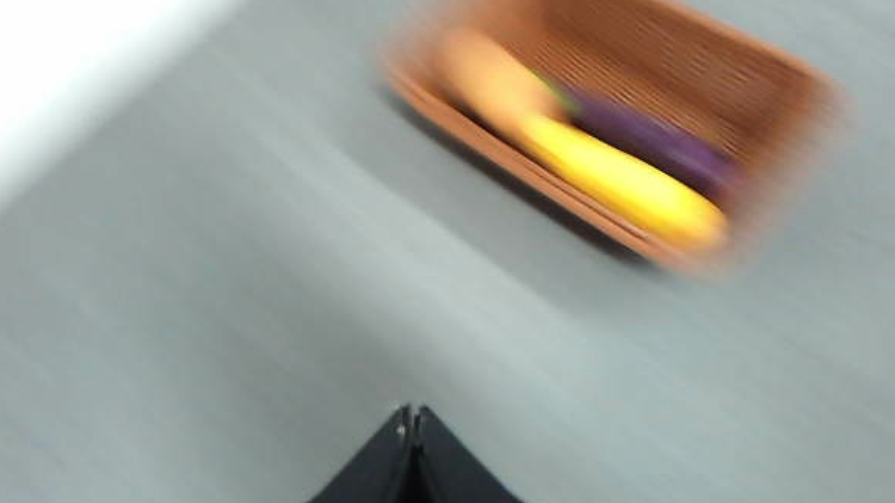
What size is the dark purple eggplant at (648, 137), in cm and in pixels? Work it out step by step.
True size ≈ 17.0 cm
Endpoints: (551, 85), (731, 183)
Apparent size = √((731 - 551)² + (183 - 85)²) = 205 px
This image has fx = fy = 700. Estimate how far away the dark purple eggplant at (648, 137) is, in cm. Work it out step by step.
Depth = focal length × true size / apparent size = 700 × 17.0 / 205 = 58.0 cm
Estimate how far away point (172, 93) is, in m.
0.704
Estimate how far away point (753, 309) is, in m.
0.495
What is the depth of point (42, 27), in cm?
64.9
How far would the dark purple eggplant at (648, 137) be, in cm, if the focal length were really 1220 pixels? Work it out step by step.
Depth = focal length × true size / apparent size = 1220 × 17.0 / 205 = 101.2 cm
